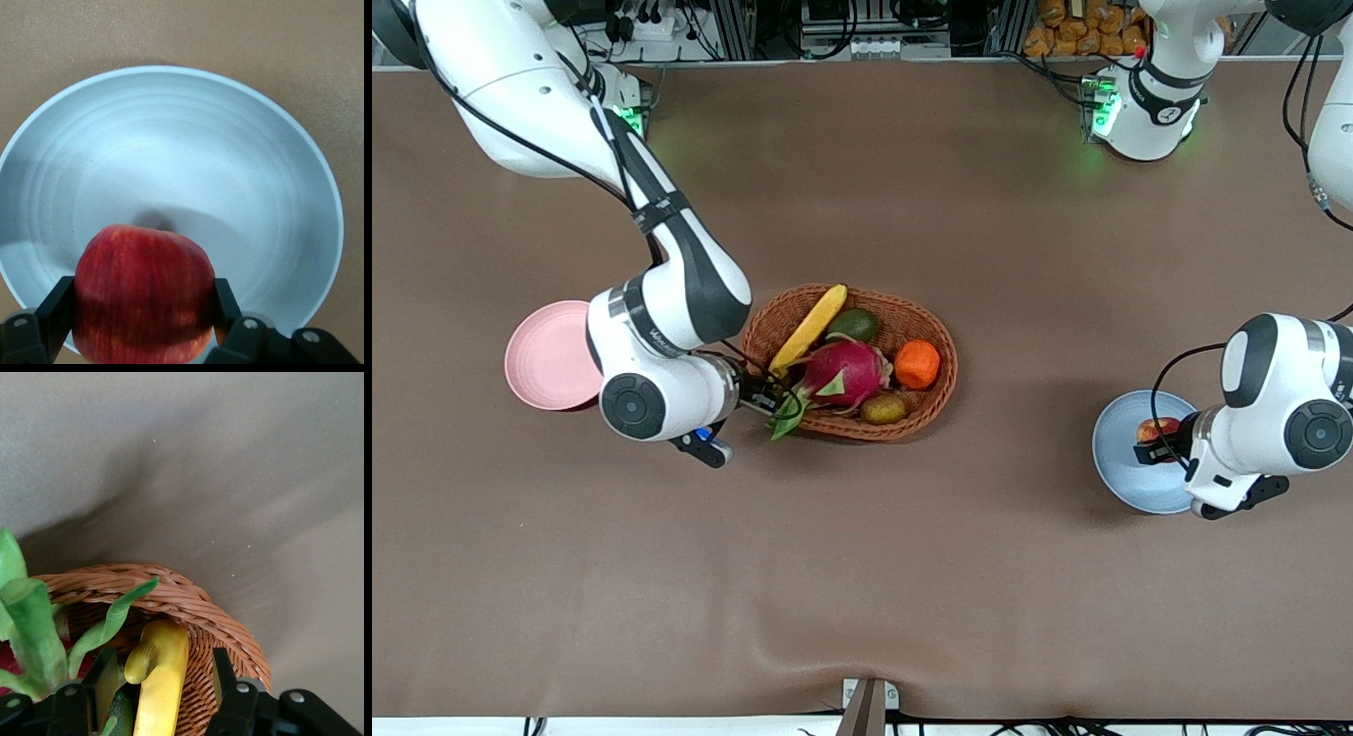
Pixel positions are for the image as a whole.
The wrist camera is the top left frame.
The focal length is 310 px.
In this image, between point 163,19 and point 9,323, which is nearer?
point 9,323

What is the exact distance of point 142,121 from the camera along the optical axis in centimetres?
17.0

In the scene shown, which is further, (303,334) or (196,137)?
(196,137)

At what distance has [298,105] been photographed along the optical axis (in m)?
0.171

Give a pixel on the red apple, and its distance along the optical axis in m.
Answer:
(144, 298), 0.126 m

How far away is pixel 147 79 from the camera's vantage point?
0.487ft

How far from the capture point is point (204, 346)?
14.1 cm

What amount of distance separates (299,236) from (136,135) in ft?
0.368

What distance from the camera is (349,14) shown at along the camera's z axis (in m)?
0.156

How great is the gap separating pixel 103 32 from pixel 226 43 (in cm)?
6.5

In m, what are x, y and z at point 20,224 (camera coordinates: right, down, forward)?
(-0.100, 0.026, 0.183)

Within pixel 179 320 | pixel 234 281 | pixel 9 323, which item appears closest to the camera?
pixel 9 323

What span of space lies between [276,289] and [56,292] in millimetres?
134

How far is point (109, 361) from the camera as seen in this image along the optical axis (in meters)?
0.124

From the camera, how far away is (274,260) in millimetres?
195

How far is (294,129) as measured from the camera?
150mm

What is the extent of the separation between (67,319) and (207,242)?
0.312ft

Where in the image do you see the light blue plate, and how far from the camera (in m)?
(169,151), 0.177 m

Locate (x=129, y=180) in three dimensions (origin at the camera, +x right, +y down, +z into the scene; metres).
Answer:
(-0.032, -0.001, 0.184)
